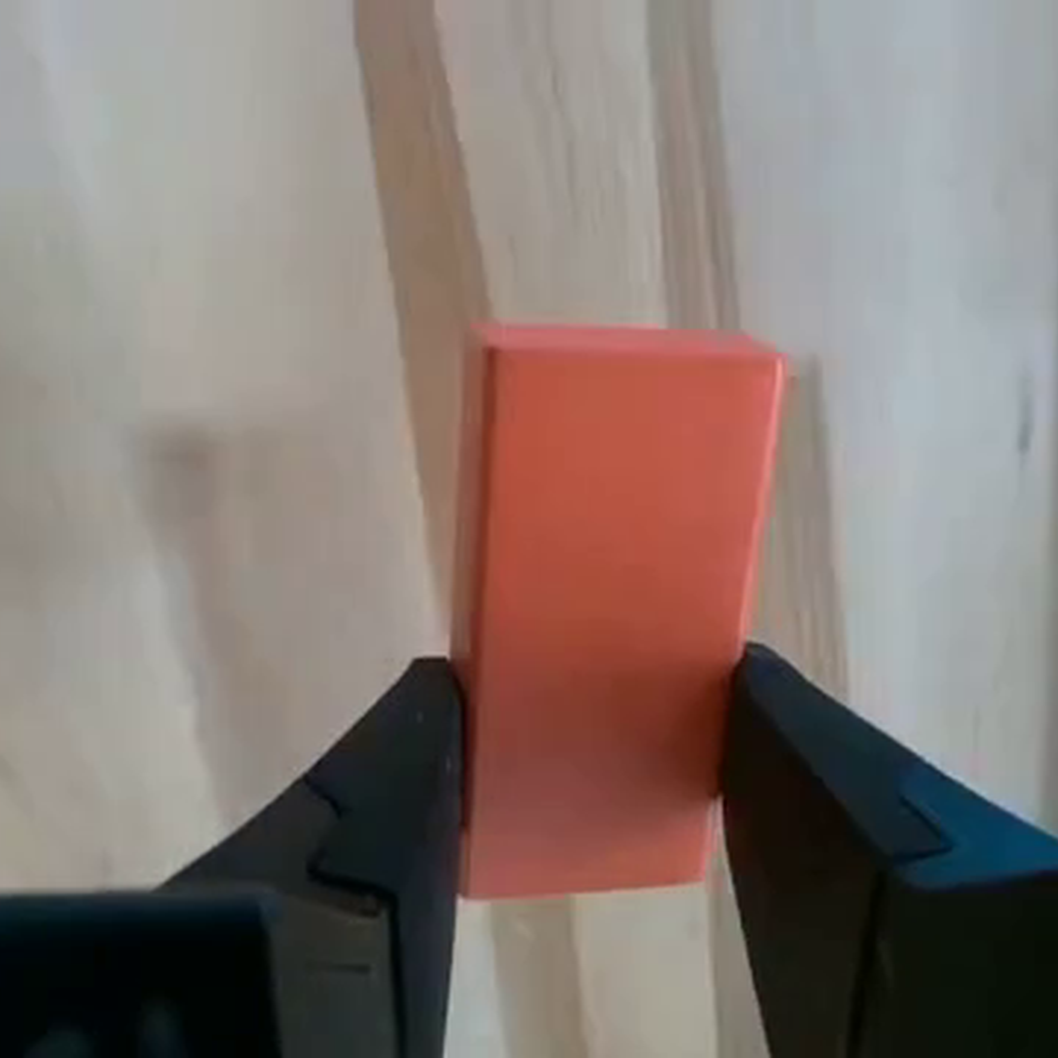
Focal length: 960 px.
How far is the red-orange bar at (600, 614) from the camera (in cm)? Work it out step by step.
Real size ≈ 2.7 cm
Edge pixels: (460, 607), (745, 623)
Apparent size = √((745 - 460)² + (623 - 607)²) = 285 px
Distance from the camera = focal length · real size / apparent size = 960 · 2.7 / 285 = 9.1 cm
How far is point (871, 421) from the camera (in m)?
0.165
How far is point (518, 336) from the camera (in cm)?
8.8
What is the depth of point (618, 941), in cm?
18.9
